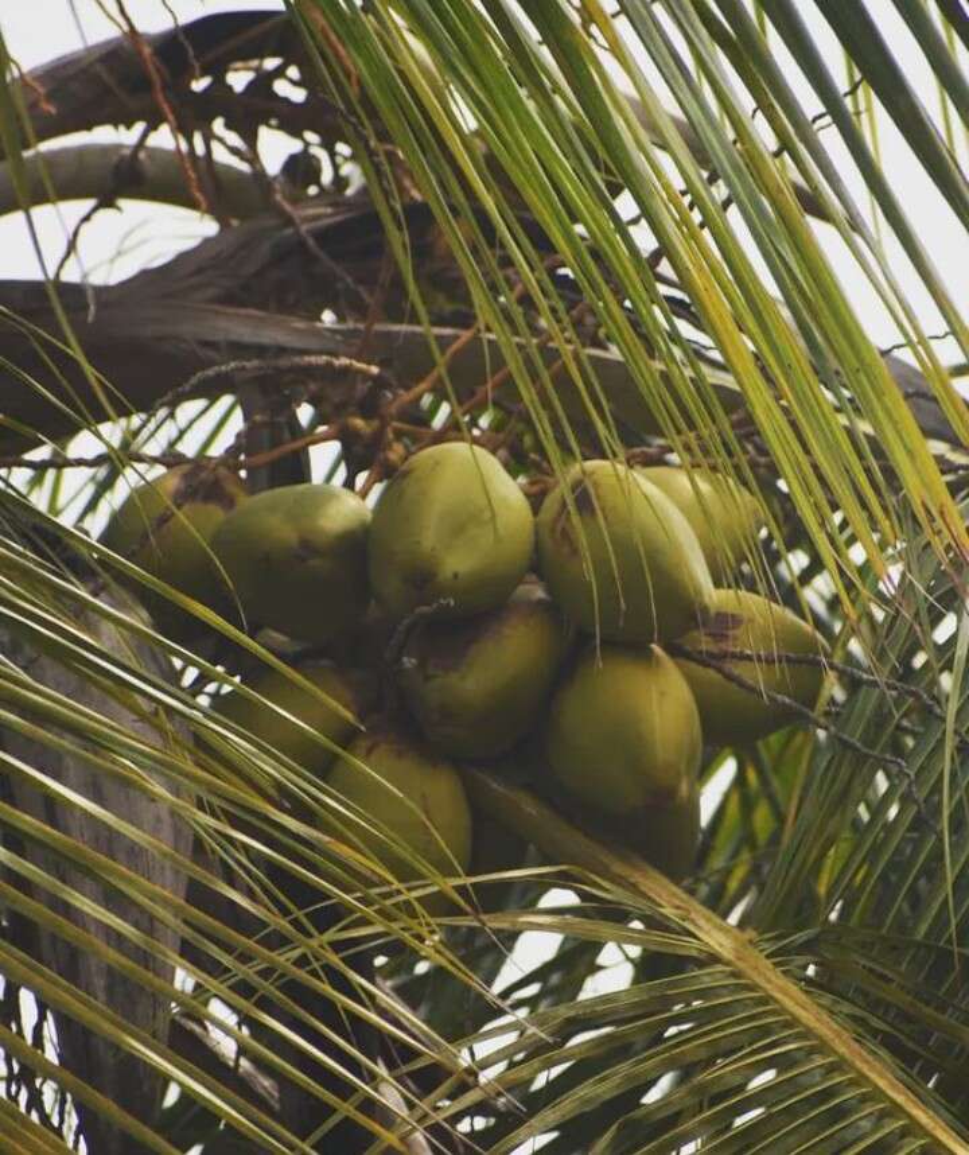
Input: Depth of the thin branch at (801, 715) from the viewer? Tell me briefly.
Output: Roughly 3.9 m.
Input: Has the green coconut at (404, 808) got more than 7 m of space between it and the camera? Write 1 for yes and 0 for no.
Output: 0
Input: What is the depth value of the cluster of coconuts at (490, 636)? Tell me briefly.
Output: Maybe 3.9 m.
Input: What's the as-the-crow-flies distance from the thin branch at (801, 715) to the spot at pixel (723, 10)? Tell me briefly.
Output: About 1.5 m.
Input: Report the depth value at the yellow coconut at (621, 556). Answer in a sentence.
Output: Its depth is about 3.8 m.
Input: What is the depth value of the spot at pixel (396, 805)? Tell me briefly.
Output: 3.9 m or so.
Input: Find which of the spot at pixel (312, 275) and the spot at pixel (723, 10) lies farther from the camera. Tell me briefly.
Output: Probably the spot at pixel (312, 275).
